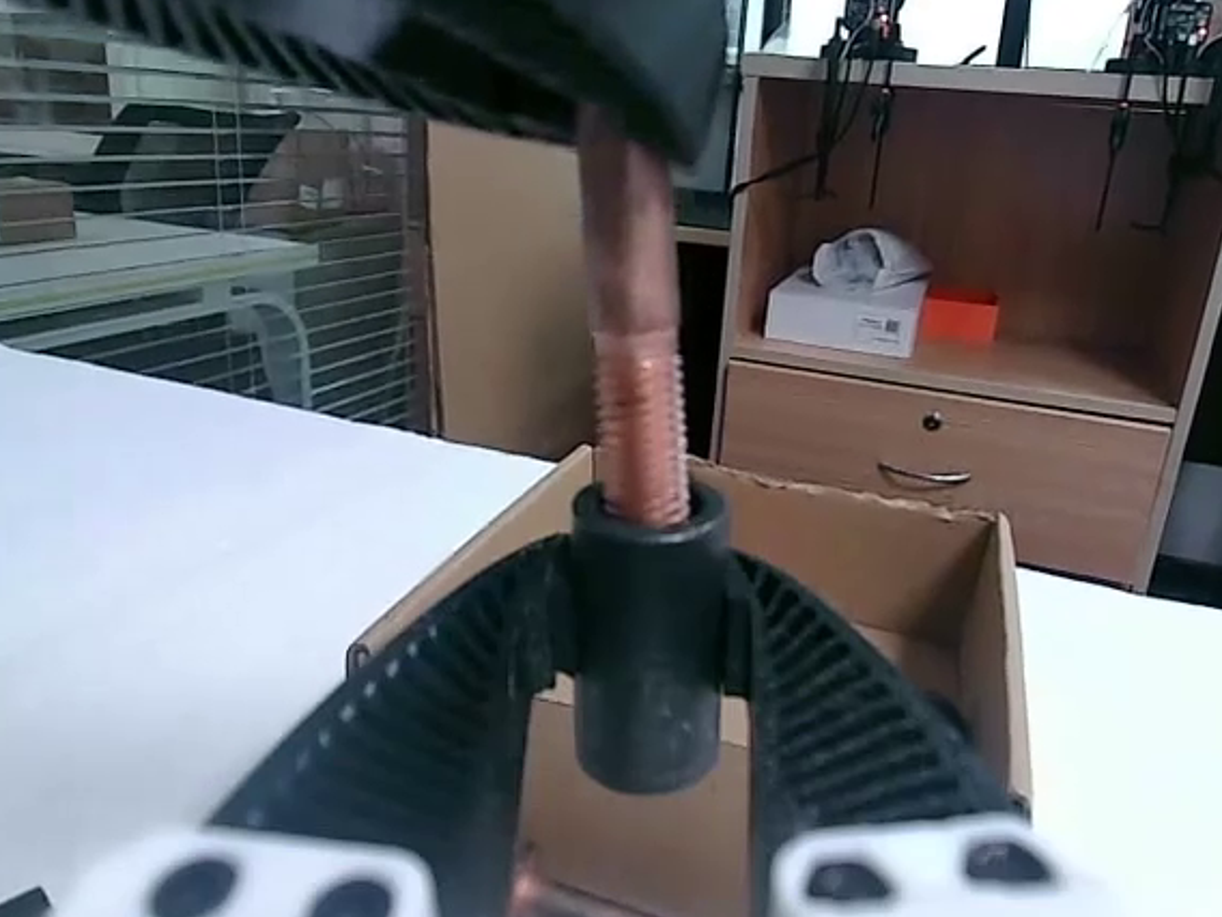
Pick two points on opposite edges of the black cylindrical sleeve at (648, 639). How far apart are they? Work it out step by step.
Actual size ≈ 1.8 cm
Endpoints: (578, 640), (722, 638)
Apparent size = √((722 - 578)² + (640 - 638)²) = 144 px
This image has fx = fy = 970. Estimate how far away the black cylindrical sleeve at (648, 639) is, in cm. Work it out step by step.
Distance from the camera = focal length × actual size / apparent size = 970 × 1.8 / 144 = 12.1 cm
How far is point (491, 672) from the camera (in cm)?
10.3
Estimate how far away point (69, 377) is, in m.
0.522
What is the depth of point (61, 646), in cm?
29.7
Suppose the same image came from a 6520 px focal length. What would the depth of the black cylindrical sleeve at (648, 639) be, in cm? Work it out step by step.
Distance from the camera = focal length × actual size / apparent size = 6520 × 1.8 / 144 = 81.5 cm
